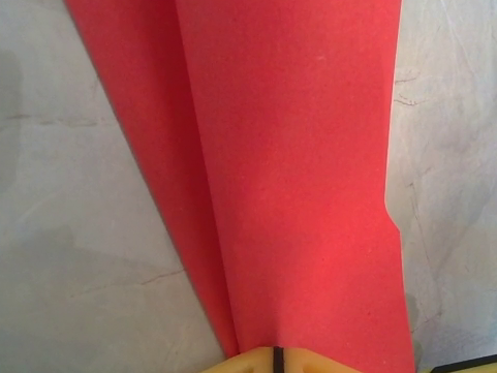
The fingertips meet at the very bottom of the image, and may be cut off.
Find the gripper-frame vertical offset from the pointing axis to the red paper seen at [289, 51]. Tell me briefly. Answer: Move 6.7 cm up.
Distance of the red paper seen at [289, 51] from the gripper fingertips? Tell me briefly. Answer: My estimate: 7.0 cm.
